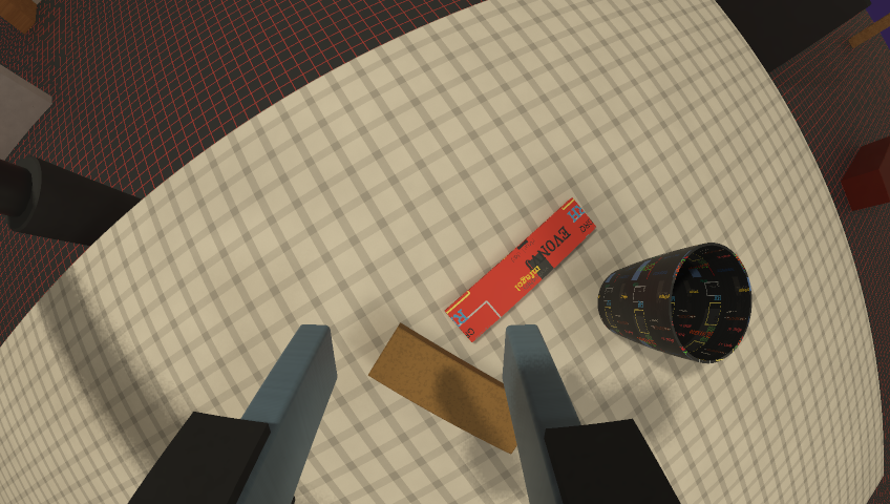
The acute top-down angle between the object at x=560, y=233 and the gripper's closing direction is 40 degrees.
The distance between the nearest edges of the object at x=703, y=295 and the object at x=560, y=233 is 38 mm.
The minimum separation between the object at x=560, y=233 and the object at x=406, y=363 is 16 mm.
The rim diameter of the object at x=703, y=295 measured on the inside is 71 mm.
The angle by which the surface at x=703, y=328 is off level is 87 degrees.
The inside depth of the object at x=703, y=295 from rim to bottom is 112 mm.
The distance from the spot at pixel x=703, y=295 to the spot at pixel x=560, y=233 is 125 mm.
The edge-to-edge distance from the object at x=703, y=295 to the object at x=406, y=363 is 84 mm.
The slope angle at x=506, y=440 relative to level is 0 degrees.
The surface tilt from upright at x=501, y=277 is 90 degrees.
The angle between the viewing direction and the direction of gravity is 7 degrees.
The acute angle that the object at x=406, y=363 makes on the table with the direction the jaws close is 32 degrees.
